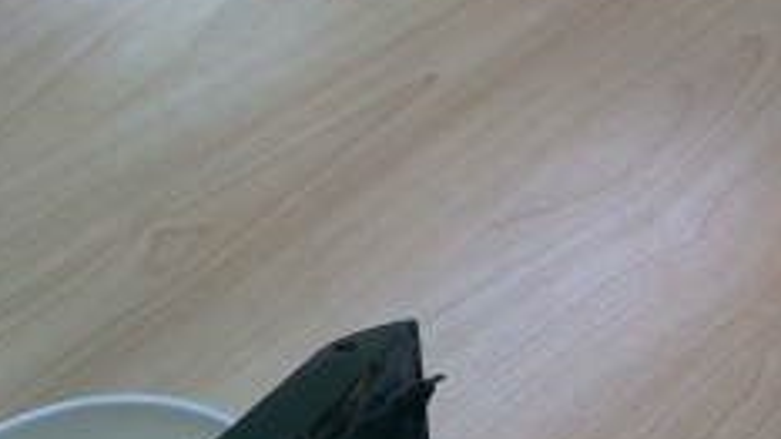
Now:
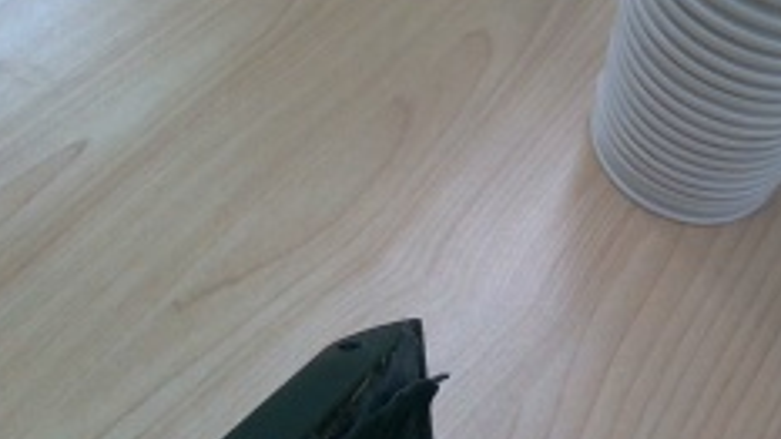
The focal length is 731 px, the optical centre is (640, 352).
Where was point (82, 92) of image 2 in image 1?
[436, 33]
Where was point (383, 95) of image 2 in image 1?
[671, 77]
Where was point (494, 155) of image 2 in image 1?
[757, 146]
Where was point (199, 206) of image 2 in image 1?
[519, 144]
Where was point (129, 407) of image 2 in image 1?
[455, 299]
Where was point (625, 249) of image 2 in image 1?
out of view
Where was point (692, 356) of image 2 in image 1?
out of view
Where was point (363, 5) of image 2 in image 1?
out of view
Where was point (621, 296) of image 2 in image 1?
out of view
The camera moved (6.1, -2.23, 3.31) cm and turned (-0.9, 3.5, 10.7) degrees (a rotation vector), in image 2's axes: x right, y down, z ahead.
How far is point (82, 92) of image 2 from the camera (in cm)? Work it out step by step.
Match in image 1: (436, 33)
Lens distortion: small
Corrected for the turn = (436, 33) rotated by (0.9, -3.5, -10.7) degrees = (327, 61)
Disparity in x = 327 - 82 = 245 px
Pixels from centre = 327 - 640 = -313 px
Depth = (focal length * move right - pixels from centre * move ahead) / disparity = (731 * 6.1 - (-313) * 3.31) / 245 = (4459.1 - (-1036.03)) / 245 = 5495.13 / 245 = 22.4 cm
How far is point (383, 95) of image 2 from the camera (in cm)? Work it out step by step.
Match in image 1: (671, 77)
Lens distortion: small
Corrected for the turn = (671, 77) rotated by (0.9, -3.5, -10.7) degrees = (574, 67)
Disparity in x = 574 - 383 = 191 px
Pixels from centre = 574 - 640 = -66 px
Depth = (focal length * move right - pixels from centre * move ahead) / disparity = (731 * 6.1 - (-66) * 3.31) / 191 = (4459.1 - (-218.46)) / 191 = 4677.56 / 191 = 24.5 cm
